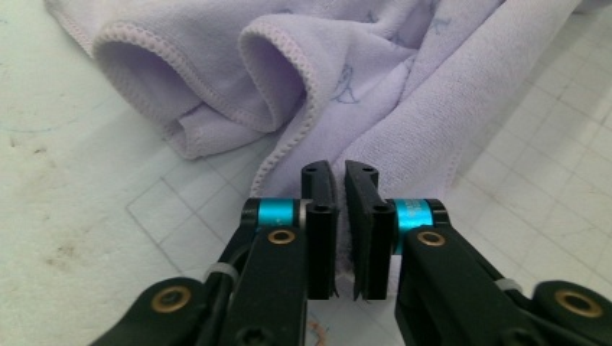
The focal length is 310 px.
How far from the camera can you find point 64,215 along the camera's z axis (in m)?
0.134

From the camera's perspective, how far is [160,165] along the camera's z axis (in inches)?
5.73

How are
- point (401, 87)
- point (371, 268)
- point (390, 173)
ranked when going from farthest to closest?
1. point (401, 87)
2. point (390, 173)
3. point (371, 268)

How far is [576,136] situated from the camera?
6.32 inches

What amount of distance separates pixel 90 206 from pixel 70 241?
0.052 feet

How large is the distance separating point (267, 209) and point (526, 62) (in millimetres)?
127

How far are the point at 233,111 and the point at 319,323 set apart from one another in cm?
9.6

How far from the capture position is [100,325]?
117 mm

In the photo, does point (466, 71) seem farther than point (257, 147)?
No

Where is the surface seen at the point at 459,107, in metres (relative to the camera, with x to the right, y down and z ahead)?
(0.057, -0.025, 0.117)

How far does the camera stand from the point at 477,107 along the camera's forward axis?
4.74 inches

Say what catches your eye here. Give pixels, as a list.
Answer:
- cloth (404,94)

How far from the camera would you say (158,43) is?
0.103m

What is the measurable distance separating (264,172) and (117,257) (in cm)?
7.3

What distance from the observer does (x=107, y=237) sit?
131 millimetres

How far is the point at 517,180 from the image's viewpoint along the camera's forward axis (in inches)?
5.83

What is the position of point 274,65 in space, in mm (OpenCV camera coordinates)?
(-10, -36, 105)

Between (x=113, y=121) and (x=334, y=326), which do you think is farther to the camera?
(x=113, y=121)
